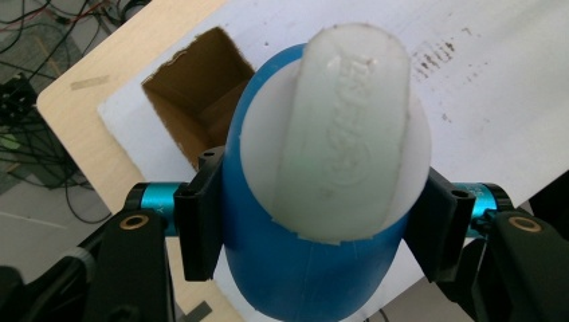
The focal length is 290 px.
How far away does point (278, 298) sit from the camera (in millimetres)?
89

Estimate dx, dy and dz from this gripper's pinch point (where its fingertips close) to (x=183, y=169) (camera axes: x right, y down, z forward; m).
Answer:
(-0.165, 0.006, 0.331)

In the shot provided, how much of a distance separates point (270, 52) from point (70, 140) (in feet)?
1.16

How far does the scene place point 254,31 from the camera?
434 mm

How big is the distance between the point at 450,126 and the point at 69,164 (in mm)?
1599

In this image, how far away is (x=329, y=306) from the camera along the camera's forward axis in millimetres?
90

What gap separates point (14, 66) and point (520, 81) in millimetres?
1979

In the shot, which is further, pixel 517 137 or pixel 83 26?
pixel 83 26

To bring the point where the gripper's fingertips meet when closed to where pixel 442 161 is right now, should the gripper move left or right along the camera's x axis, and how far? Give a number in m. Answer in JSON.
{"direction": "right", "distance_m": 0.214}

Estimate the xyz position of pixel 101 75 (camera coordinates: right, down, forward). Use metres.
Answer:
(-0.296, -0.138, 0.466)

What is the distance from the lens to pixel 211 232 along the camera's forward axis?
0.09 meters

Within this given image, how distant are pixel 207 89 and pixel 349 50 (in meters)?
0.35

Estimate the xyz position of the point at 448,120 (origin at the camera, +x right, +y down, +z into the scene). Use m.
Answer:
(0.234, -0.059, 0.414)

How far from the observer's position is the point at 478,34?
0.41 m

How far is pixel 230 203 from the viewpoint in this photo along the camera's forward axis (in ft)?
0.28

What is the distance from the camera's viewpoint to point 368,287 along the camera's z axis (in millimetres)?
92

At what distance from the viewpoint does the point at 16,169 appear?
4.597 ft

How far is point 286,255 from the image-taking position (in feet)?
0.27

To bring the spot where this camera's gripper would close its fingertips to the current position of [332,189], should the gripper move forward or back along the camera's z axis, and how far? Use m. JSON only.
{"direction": "back", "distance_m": 0.050}

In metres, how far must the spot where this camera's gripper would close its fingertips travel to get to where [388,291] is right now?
0.38

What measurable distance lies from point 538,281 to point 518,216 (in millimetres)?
23

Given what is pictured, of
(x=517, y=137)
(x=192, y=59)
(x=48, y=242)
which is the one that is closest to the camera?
(x=192, y=59)

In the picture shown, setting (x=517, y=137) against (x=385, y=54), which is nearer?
(x=385, y=54)

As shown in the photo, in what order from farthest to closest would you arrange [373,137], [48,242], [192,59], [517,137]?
[48,242], [517,137], [192,59], [373,137]

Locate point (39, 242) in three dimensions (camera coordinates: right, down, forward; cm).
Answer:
(-118.3, 39.1, 139.4)

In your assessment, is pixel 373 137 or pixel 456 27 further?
pixel 456 27

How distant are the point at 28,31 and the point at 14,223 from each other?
0.94m
